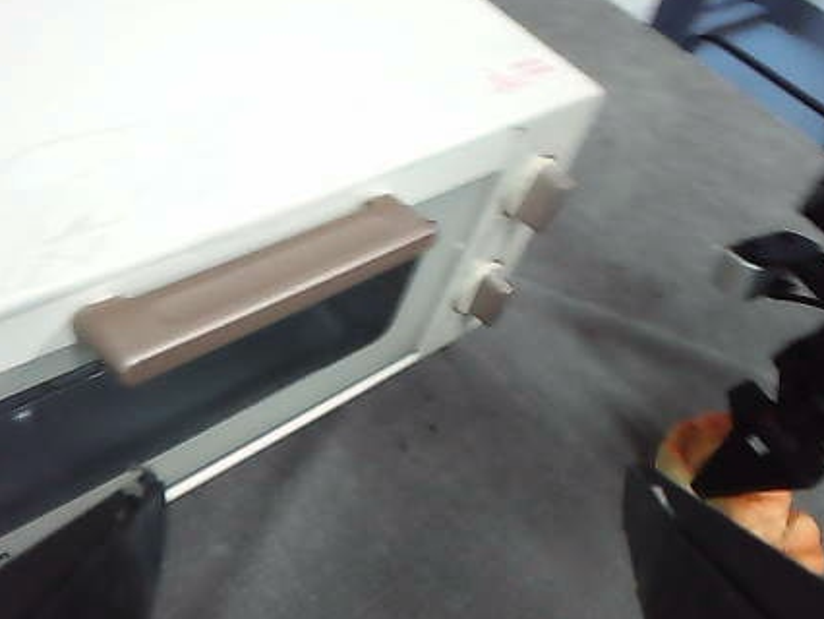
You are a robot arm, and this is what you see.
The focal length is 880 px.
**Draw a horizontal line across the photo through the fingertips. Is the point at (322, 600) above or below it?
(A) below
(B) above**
A

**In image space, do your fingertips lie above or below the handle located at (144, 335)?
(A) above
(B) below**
B

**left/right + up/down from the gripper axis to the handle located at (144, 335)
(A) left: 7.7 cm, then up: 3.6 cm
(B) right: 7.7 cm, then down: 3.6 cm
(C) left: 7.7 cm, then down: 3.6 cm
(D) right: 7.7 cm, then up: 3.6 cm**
C

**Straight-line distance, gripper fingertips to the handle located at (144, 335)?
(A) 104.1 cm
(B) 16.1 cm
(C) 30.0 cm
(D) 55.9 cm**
B

